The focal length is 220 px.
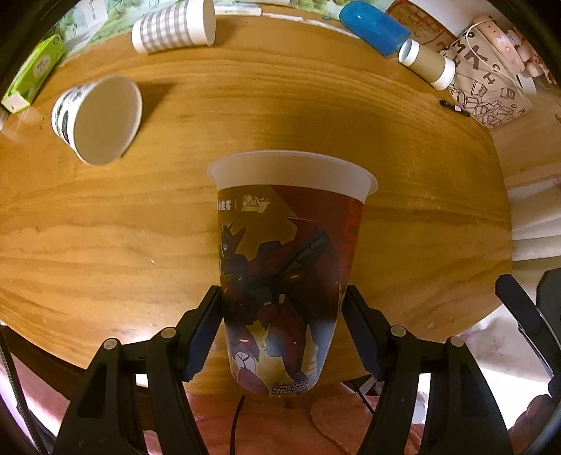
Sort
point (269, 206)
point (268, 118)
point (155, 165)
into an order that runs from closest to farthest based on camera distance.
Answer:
point (269, 206), point (155, 165), point (268, 118)

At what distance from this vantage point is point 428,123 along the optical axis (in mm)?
221

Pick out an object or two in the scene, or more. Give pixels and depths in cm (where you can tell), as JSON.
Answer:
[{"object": "printed bag", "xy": [487, 83]}, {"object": "green box", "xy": [33, 75]}, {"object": "wooden table", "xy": [105, 228], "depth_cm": 13.5}, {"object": "marker", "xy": [455, 108]}]

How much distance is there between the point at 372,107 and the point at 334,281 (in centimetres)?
21.5

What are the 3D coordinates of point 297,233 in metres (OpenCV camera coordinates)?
(0.006, 0.000, 0.076)

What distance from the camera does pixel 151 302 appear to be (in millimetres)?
140

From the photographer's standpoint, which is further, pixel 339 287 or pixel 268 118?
pixel 268 118

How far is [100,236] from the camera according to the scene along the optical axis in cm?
13.4

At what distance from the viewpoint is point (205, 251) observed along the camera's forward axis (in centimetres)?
15.2

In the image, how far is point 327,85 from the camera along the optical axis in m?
0.188

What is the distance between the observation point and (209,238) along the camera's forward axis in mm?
154

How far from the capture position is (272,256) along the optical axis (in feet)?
0.254

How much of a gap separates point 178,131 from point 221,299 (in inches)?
5.62

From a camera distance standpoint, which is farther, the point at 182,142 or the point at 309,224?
the point at 182,142

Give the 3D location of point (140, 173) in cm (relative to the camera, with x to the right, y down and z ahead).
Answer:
(-11.6, -5.0, 14.5)

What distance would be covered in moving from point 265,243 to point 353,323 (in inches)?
2.27

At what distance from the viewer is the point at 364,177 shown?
0.083 metres

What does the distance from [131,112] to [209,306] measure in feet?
0.551
